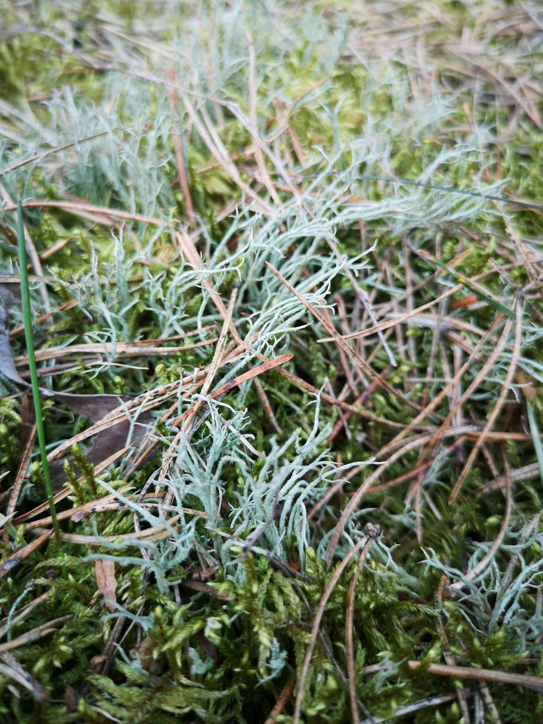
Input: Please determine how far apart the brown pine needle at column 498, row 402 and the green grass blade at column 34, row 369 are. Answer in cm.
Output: Close to 9.4 centimetres.
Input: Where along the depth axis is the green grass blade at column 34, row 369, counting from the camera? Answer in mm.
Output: I'd estimate 97 millimetres.
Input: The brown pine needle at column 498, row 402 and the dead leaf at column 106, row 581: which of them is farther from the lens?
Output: The brown pine needle is the more distant one.
